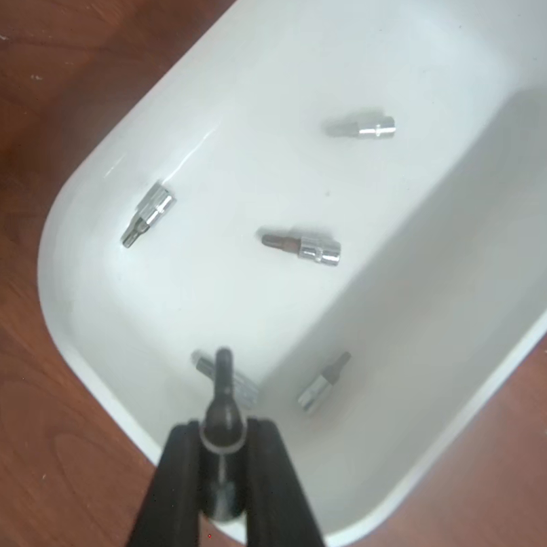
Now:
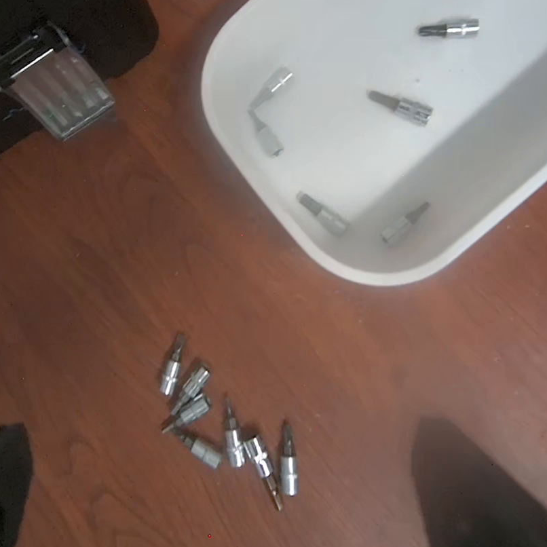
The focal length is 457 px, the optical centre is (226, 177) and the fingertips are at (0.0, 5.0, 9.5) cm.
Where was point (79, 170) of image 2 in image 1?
out of view
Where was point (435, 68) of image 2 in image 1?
[346, 178]
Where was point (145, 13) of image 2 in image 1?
out of view
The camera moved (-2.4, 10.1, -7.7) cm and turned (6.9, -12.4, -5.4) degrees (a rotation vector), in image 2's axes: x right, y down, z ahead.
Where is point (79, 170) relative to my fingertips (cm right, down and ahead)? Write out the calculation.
In image 1: out of view, so can't triangulate
Estimated depth ≈ 33.3 cm
Right of the camera = (x - centre x) * depth / focal length = (79 - 226) * 33.3 / 457 = -10.7 cm
Down from the camera = (y - centre y) * depth / focal length = (170 - 177) * 33.3 / 457 = -0.5 cm
From the fingertips = (right, down, depth) - fingertips = (-10.7, -0.5, 33.3) - (0.0, 5.0, 9.5) = (-10.7, -5.5, 23.8) cm
Between the fingers? no
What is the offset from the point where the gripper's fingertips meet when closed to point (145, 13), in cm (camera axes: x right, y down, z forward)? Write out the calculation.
In image 1: out of view, so can't triangulate
Estimated depth ≈ 30.1 cm
Right of the camera ≈ -5.3 cm
Down from the camera ≈ -10.1 cm
From the fingertips = (right, down, depth) - fingertips = (-5.3, -10.1, 30.1) - (0.0, 5.0, 9.5) = (-5.3, -15.1, 20.6) cm
Between the fingers? no
